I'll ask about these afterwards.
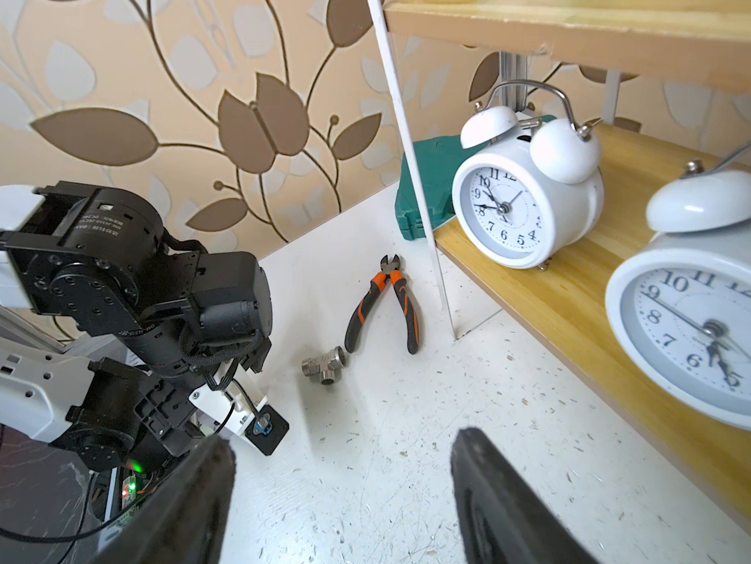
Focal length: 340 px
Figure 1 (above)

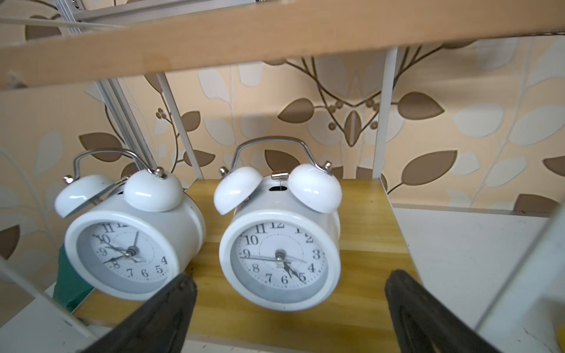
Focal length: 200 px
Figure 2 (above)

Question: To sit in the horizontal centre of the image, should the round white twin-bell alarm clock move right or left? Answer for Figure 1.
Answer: left

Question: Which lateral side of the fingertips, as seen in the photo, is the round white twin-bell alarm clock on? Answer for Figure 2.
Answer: left

